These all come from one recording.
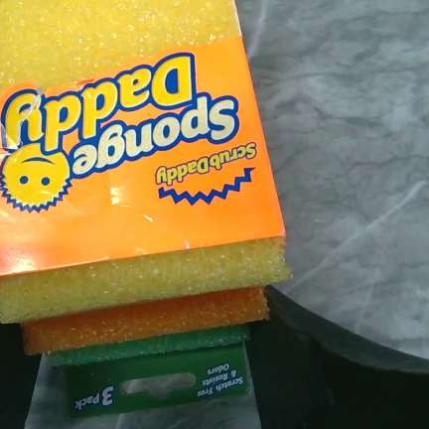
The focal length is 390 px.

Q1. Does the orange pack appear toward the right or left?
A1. Left.

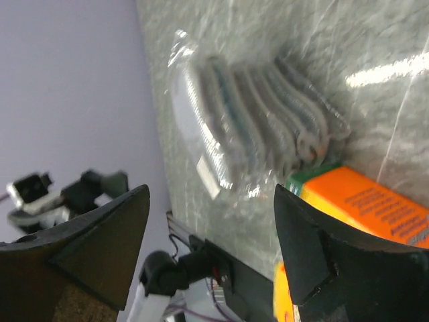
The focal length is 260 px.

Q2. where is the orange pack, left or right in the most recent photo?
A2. Right.

